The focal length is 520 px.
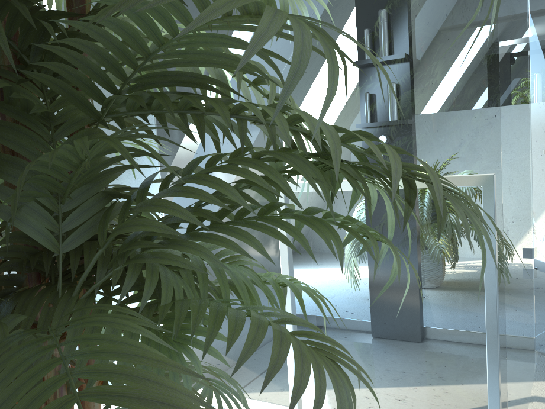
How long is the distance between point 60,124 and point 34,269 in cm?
16

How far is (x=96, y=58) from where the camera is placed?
473mm

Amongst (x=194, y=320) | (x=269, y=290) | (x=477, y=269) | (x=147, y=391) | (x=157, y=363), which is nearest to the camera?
(x=147, y=391)

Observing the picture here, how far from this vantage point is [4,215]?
18.9 inches

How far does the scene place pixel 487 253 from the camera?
1345mm

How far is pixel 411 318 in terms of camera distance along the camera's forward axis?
1.60 m

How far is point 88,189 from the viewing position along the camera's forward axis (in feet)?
1.75

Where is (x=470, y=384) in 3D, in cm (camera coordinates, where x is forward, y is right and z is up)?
(153, 58, -52)

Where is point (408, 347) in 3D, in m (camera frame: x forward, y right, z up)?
(1.61, 0.42, -0.44)

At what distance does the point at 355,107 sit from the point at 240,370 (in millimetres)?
1040

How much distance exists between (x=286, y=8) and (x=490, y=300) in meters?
0.93

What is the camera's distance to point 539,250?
2.28 metres

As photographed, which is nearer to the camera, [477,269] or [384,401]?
[477,269]

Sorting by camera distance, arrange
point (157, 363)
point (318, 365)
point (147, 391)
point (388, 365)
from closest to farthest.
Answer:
point (147, 391) → point (157, 363) → point (318, 365) → point (388, 365)

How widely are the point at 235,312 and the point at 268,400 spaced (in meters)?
1.56

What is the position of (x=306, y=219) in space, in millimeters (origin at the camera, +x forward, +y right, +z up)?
(534, 35, -16)

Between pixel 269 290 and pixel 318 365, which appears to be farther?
pixel 269 290

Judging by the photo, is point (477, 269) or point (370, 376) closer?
point (477, 269)

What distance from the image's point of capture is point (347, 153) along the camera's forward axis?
5.38ft

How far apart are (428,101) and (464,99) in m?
0.10

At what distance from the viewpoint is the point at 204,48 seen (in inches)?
22.3

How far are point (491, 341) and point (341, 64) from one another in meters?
0.90

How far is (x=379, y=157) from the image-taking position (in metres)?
0.45
